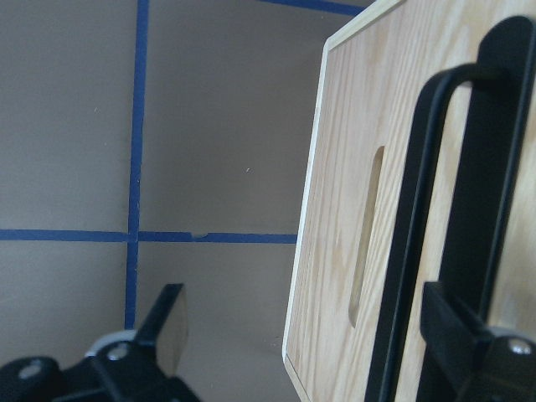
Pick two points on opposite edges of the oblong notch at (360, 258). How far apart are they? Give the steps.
Physical span ≈ 12.1 cm
Edge pixels: (350, 324), (379, 147)
Apparent span = √((379 - 350)² + (324 - 147)²) = 179 px
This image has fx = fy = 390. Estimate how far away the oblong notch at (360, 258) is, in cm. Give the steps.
Distance = focal length · physical span / apparent span = 390 · 12.1 / 179 = 26.4 cm
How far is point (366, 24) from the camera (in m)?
0.30
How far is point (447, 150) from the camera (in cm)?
17.3
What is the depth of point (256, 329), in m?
0.41
